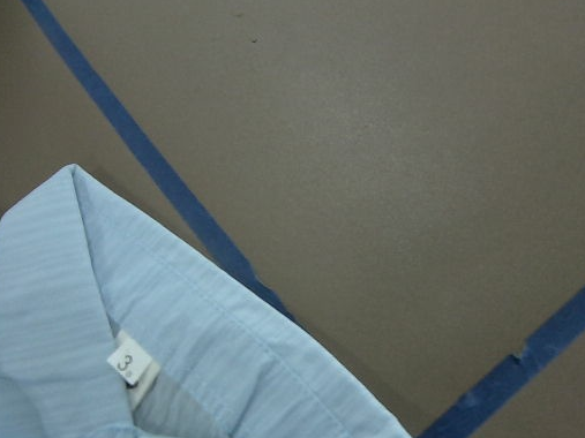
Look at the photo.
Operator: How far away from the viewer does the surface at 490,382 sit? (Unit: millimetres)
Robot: 169 millimetres.
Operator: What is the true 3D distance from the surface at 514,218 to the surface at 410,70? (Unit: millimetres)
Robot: 82 millimetres.
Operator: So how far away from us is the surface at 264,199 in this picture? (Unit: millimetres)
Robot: 224 millimetres.
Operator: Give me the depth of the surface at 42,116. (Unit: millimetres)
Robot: 279 millimetres.
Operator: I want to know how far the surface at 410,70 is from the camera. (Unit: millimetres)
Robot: 232 millimetres.
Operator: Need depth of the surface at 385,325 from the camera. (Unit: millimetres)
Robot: 187 millimetres.
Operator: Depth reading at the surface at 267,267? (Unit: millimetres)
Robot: 210 millimetres.
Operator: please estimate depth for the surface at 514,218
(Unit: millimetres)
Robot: 191 millimetres.
